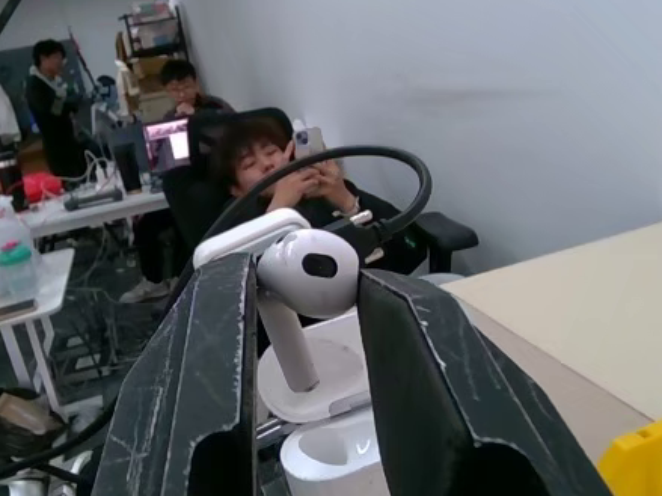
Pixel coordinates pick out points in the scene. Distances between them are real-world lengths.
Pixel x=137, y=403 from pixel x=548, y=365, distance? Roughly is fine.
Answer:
about 57 cm
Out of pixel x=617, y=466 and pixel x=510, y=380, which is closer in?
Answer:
pixel x=510, y=380
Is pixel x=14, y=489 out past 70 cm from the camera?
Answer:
no
